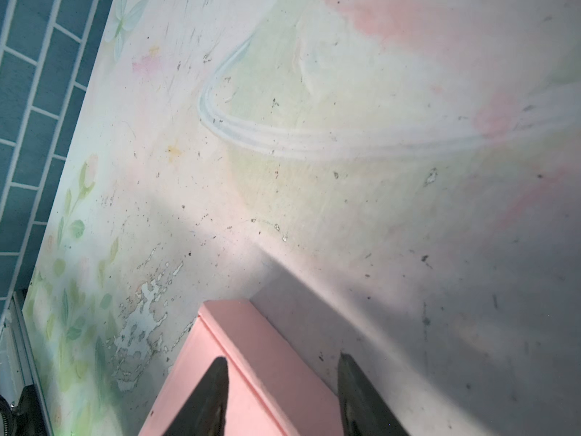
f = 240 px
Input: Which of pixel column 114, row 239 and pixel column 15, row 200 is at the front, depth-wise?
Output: pixel column 114, row 239
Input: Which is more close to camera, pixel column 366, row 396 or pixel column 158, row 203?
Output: pixel column 366, row 396
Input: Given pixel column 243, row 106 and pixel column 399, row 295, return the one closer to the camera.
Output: pixel column 399, row 295
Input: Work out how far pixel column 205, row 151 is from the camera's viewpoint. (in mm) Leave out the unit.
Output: 213
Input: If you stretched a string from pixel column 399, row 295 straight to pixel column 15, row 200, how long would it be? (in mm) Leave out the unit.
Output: 615
